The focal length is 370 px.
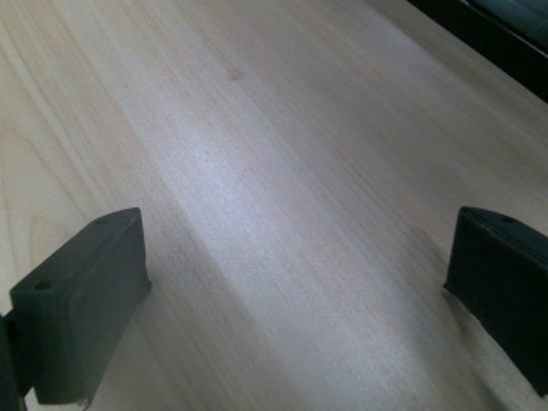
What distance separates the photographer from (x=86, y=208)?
0.11 meters

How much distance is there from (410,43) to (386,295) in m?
0.10

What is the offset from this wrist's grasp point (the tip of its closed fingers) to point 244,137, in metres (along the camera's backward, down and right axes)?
(-0.012, -0.029, -0.016)

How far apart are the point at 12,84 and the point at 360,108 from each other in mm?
128

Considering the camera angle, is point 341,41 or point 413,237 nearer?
point 413,237

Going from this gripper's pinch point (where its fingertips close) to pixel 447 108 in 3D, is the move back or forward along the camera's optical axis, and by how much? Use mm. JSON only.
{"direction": "forward", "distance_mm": 19}

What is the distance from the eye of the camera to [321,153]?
121 mm

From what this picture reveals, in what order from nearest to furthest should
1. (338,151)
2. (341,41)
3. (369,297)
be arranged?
(369,297), (338,151), (341,41)

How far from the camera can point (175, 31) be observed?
15.0 centimetres

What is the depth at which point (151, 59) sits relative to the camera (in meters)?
0.14

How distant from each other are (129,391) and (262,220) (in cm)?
5.5

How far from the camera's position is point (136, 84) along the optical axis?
135 mm

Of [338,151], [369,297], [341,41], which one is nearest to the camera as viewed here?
[369,297]

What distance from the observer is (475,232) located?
79mm

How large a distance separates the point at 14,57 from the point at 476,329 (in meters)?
0.18

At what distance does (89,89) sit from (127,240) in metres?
0.09

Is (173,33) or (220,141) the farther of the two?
(173,33)

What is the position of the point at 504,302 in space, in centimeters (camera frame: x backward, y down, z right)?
(-7.3, 1.9, 4.5)

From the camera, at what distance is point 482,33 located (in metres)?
0.14

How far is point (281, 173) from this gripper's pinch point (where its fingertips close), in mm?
18

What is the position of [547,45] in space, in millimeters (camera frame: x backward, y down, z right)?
(-132, -56, 96)

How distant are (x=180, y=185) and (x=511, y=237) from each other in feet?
0.28

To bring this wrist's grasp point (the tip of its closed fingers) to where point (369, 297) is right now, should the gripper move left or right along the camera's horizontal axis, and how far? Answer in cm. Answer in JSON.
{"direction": "right", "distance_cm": 1.9}

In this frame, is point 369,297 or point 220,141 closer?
point 369,297

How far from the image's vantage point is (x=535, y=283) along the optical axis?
0.215 ft

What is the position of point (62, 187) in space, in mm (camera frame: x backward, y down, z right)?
(-114, -6, -66)

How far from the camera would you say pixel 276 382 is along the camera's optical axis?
0.291 ft
